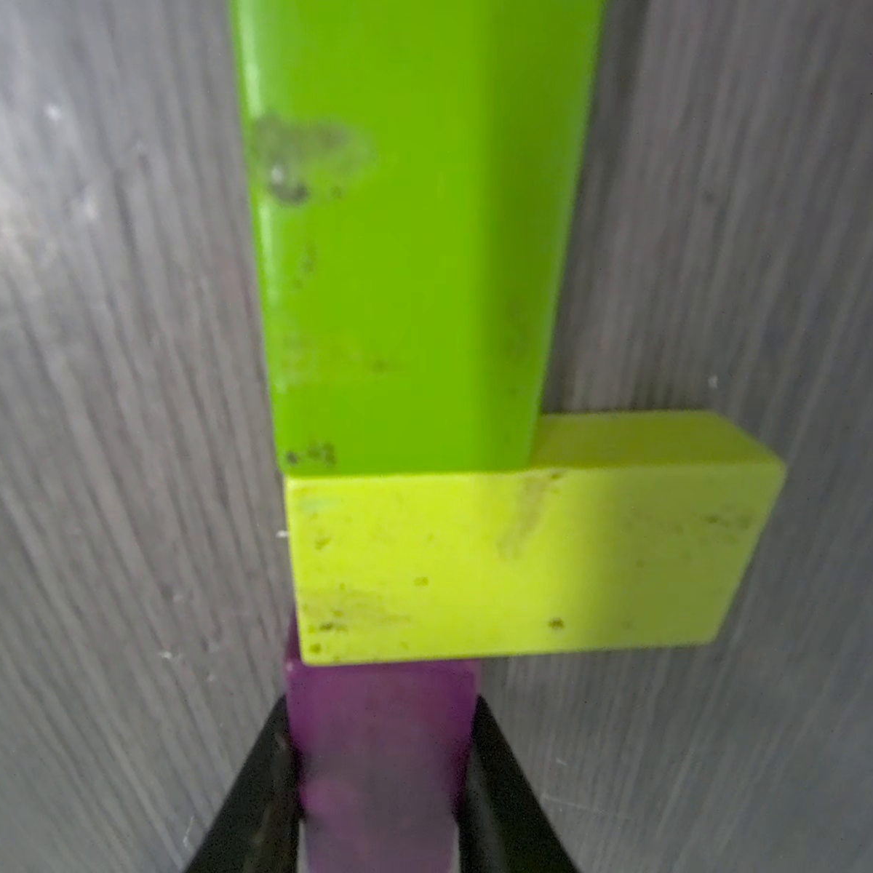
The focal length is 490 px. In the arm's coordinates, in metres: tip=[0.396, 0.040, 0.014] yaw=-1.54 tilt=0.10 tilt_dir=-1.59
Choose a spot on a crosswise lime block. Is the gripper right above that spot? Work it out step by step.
Crosswise lime block: at (521, 559)
Spot straight below the gripper: (391, 718)
Offset right in the image ≈ 0.014 m
Offset up in the image ≈ 0.049 m
Image right, in the arm's axes = (cos(yaw), sin(yaw)) = (cos(-1.54), sin(-1.54)) = (0.031, -1.000)
Image up, in the arm's axes = (-sin(yaw), cos(yaw)) = (1.000, 0.031)
Move = offset right × image right + offset up × image up = 0.014 × (0.031, -1.000) + 0.049 × (1.000, 0.031) = (0.049, -0.012) m
Goal = tip + move = (0.396, 0.040) + (0.049, -0.012) = (0.445, 0.028) m
Length of the move = √(0.049² + (-0.012)²) = 0.050 m
Lined up (within 0.02 m)? 0.050 ≥ 0.02, so no
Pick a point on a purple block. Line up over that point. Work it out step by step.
Purple block: at (377, 695)
Spot straight below the gripper: (391, 718)
Offset right in the image ≈ -0.003 m
Offset up in the image ≈ 0.023 m
Image right, in the arm's axes = (cos(yaw), sin(yaw)) = (cos(-1.54), sin(-1.54)) = (0.031, -1.000)
Image up, in the arm's axes = (-sin(yaw), cos(yaw)) = (1.000, 0.031)
Move = offset right × image right + offset up × image up = -0.003 × (0.031, -1.000) + 0.023 × (1.000, 0.031) = (0.023, 0.004) m
Goal = tip + move = (0.396, 0.040) + (0.023, 0.004) = (0.419, 0.044) m
Length of the move = √(0.023² + 0.004²) = 0.023 m
Lined up already (within 0.02 m)? 0.023 ≥ 0.02, so no
